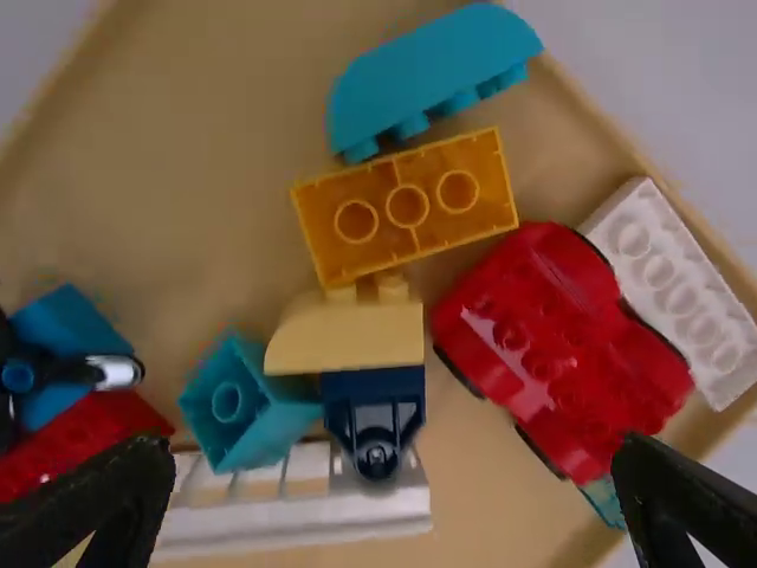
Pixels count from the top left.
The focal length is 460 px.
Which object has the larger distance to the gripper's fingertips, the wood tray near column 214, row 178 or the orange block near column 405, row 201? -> the wood tray
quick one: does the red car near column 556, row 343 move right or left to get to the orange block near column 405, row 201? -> left
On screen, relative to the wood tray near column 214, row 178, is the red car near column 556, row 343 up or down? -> down
